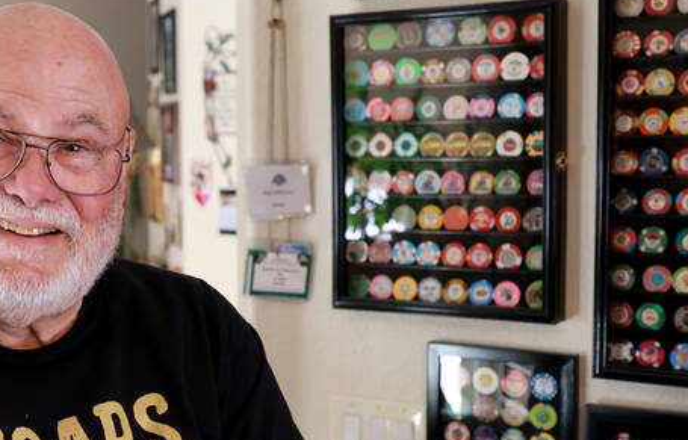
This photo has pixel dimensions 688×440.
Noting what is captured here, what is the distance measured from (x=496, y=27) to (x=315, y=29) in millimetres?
341

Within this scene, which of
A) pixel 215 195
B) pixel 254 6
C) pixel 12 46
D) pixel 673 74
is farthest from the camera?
pixel 215 195

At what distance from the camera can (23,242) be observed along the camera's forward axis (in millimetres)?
1223

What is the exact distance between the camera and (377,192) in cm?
204

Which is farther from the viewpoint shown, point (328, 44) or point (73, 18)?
point (328, 44)

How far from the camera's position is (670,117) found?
5.97ft

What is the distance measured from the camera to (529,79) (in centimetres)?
190

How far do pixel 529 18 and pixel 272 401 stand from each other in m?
0.81

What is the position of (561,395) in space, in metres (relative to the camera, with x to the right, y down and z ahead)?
(0.34, 0.28, 1.93)

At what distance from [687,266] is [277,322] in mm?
722

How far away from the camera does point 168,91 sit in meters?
6.01

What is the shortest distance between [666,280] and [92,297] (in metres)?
0.90

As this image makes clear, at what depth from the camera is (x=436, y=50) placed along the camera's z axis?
6.48 feet

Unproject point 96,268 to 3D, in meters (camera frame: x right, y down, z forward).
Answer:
(-0.27, 0.05, 1.27)

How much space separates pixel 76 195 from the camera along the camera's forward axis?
1.26 metres

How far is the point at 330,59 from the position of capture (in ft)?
6.78

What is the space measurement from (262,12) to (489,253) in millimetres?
595

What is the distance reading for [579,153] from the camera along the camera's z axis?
191 cm

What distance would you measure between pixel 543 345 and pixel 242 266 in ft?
1.88

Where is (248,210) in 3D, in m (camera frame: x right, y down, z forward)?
(-0.17, -0.02, 2.15)

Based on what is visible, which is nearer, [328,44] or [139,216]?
[328,44]

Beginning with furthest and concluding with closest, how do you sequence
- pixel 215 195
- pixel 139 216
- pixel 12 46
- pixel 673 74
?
pixel 139 216 → pixel 215 195 → pixel 673 74 → pixel 12 46
